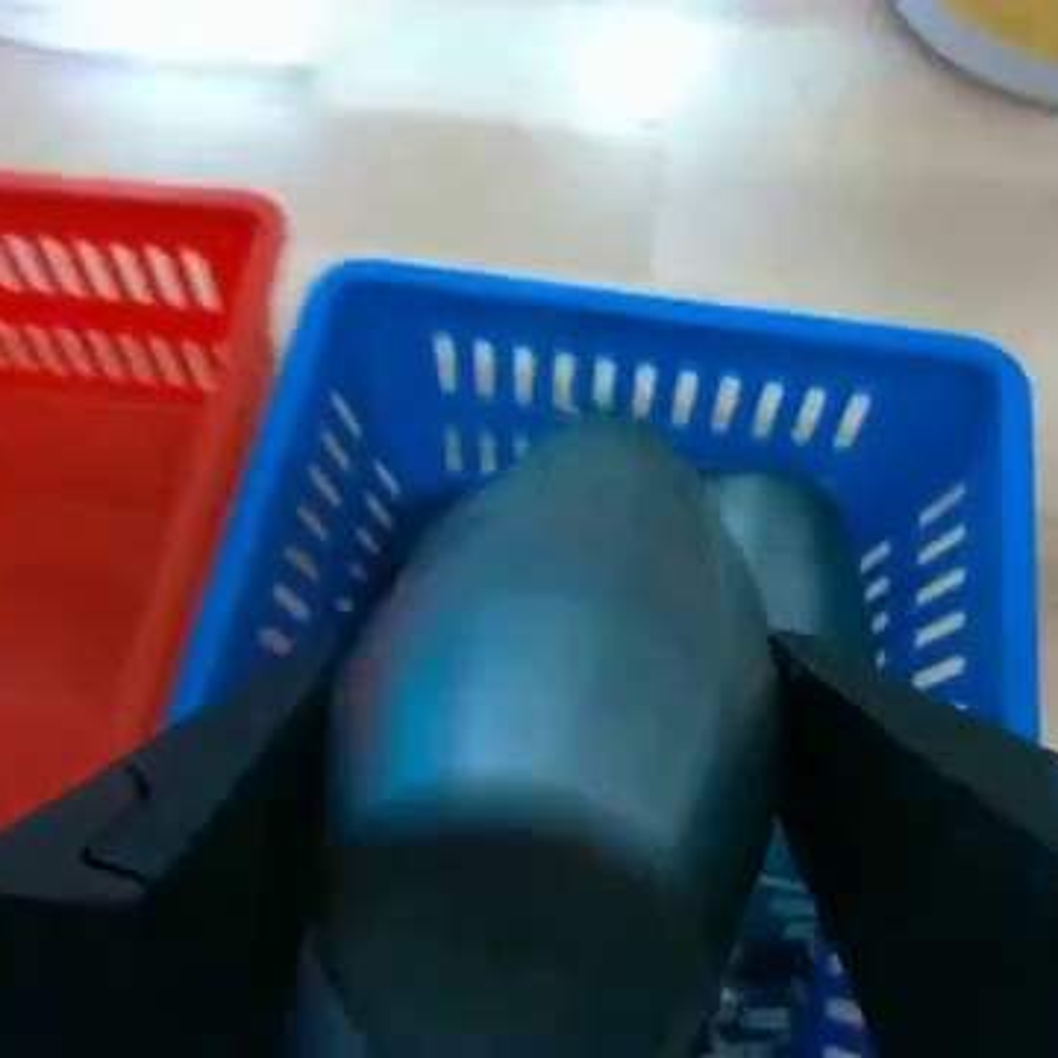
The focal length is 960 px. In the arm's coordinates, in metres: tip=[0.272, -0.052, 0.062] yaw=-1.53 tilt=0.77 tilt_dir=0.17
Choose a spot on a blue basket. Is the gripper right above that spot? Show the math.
Blue basket: pixel (448, 362)
Spot straight below the gripper: (570, 687)
Gap right in the picture ≈ -0.020 m
Gap up in the picture ≈ 0.065 m
Picture right, in the arm's axes = (cos(yaw), sin(yaw)) = (cos(-1.53), sin(-1.53)) = (0.041, -0.999)
Picture up, in the arm's axes = (-sin(yaw), cos(yaw)) = (0.999, 0.041)
Move = gap right · picture right + gap up · picture up = -0.020 · (0.041, -0.999) + 0.065 · (0.999, 0.041) = (0.064, 0.023) m
Target = tip + move = (0.272, -0.052) + (0.064, 0.023) = (0.336, -0.029) m
Distance to move = √(0.064² + 0.023²) = 0.068 m
Lined up (within 0.02 m)? 0.068 ≥ 0.02, so no
